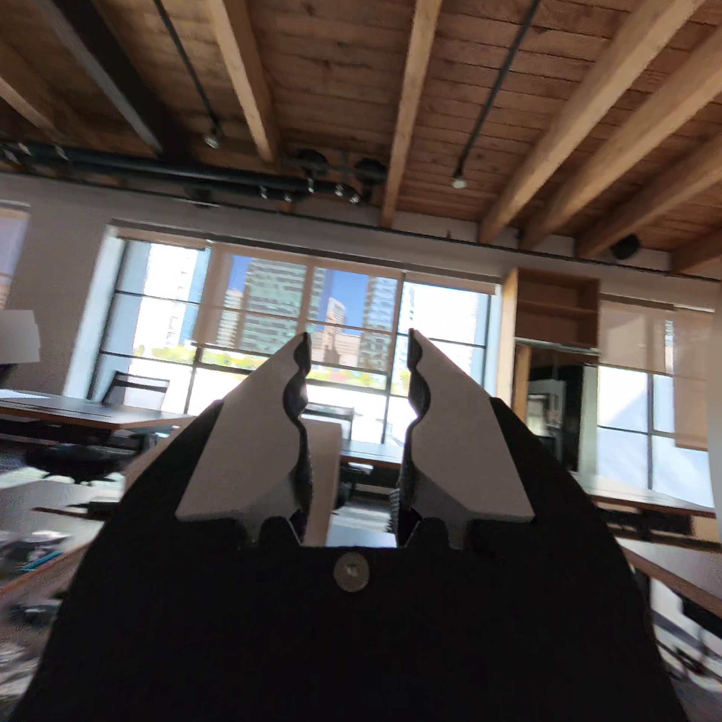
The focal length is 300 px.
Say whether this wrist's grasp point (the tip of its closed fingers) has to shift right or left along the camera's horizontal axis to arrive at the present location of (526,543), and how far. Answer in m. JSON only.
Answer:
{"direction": "right", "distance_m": 0.032}

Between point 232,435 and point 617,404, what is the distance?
5107 mm

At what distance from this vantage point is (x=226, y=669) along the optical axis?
0.133ft

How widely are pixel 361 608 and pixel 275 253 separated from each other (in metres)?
4.293

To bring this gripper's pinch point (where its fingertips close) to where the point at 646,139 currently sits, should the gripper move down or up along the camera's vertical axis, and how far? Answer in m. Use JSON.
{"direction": "up", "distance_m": 1.558}

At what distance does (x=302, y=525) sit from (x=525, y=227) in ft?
13.921

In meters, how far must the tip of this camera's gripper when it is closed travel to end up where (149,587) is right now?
0.119

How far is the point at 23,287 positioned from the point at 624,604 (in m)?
5.328

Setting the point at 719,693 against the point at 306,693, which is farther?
the point at 719,693

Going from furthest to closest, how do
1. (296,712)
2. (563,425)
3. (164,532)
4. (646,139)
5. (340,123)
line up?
1. (563,425)
2. (340,123)
3. (646,139)
4. (164,532)
5. (296,712)

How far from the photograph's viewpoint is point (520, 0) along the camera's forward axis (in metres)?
1.761

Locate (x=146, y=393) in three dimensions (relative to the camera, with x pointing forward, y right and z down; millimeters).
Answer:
(2302, -1633, 247)

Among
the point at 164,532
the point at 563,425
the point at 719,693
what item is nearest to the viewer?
the point at 164,532

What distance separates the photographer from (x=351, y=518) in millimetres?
2728

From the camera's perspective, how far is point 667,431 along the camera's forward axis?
3.826m

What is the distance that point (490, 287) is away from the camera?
12.578 feet

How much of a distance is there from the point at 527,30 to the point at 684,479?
5009 millimetres

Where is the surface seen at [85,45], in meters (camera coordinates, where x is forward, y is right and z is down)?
(2.023, -1.837, -2.105)

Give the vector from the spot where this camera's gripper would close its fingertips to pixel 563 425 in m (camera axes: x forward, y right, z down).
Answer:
(3.027, 2.126, 0.695)

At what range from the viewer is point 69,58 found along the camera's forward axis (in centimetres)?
249.4

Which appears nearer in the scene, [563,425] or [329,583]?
[329,583]

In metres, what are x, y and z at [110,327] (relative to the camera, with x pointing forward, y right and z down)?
(3.860, -3.194, -0.429)

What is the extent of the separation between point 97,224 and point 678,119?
552.8 centimetres

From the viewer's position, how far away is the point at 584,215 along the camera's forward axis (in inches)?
134.61

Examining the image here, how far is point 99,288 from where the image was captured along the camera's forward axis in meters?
3.677

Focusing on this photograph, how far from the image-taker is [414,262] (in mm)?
3734

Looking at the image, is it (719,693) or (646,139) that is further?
(646,139)
